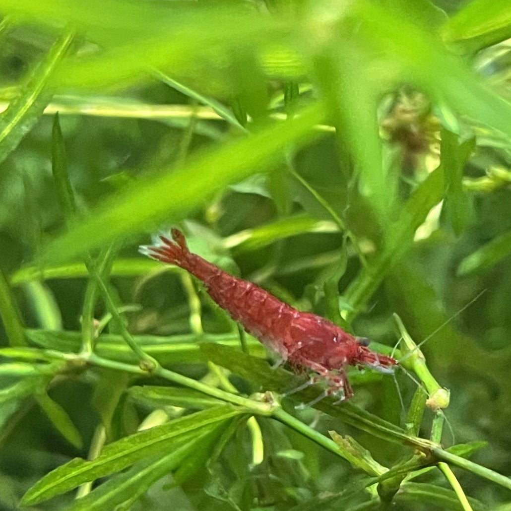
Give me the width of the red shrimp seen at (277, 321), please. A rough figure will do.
4 millimeters

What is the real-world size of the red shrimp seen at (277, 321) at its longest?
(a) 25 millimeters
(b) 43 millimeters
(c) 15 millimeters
(a)

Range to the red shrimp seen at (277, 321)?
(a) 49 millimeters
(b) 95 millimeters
(b)

